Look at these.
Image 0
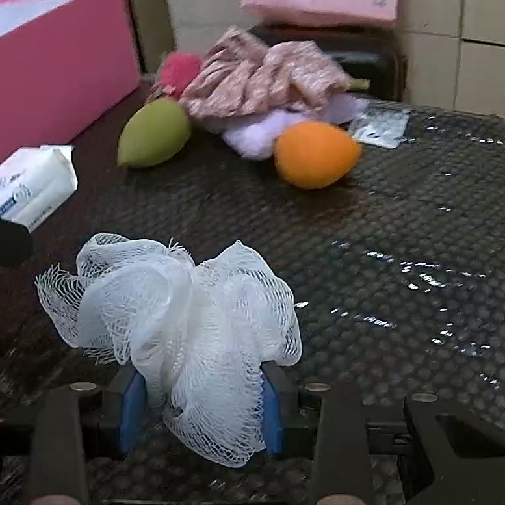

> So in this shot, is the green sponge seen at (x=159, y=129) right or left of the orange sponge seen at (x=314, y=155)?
left
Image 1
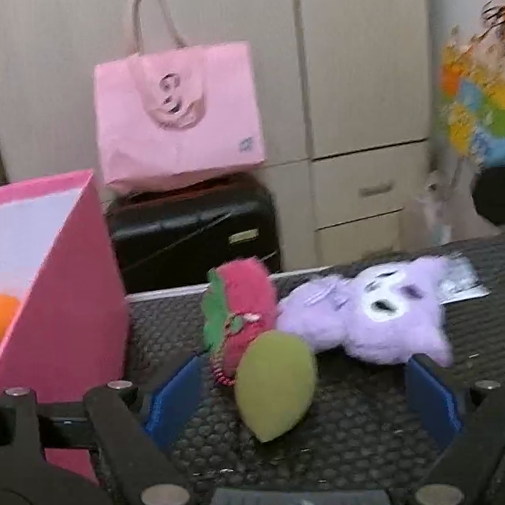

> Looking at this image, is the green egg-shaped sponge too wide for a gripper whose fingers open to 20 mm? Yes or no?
yes
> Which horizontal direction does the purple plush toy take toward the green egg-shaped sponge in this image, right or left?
left
